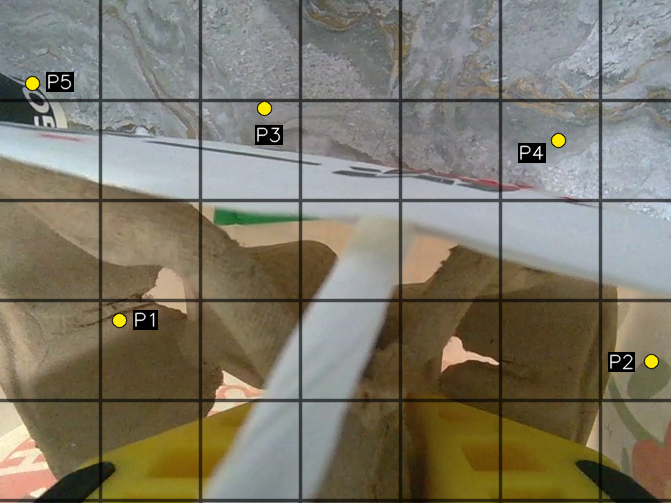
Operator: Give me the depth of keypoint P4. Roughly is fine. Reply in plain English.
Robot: The distance between the camera and keypoint P4 comes out to 260 millimeters.
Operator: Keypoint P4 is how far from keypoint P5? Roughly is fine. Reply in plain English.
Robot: The distance from keypoint P5 to keypoint P4 is 386 millimeters.
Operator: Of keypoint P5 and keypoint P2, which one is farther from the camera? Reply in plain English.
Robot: Of keypoint P2 and keypoint P5, the camera is farther from keypoint P5.
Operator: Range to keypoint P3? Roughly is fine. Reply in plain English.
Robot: Seen from the camera, keypoint P3 lies at a depth of 298 millimeters.
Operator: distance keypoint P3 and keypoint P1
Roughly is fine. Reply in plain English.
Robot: distance from keypoint P3 to keypoint P1 is roughly 214 millimeters
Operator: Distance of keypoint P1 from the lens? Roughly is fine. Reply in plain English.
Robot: Measured from the camera, keypoint P1 is 120 millimeters away.
